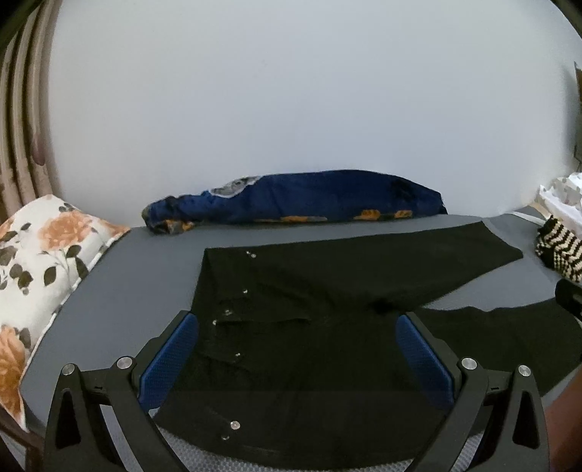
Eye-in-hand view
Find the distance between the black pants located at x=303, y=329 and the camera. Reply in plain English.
I'd say 299 millimeters.

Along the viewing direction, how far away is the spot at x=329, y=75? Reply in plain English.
Roughly 481 millimeters.

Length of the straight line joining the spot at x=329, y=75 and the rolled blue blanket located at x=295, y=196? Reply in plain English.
roughly 330 millimeters

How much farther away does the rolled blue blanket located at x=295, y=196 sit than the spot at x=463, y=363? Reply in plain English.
Close to 485 millimeters.

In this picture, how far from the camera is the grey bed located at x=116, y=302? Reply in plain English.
Estimated at 351 millimeters.

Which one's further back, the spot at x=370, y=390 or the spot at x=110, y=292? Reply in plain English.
Looks like the spot at x=110, y=292.

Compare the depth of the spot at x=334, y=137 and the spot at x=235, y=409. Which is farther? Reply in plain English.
That's the spot at x=334, y=137.

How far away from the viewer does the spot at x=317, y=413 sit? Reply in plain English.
196 millimeters from the camera.

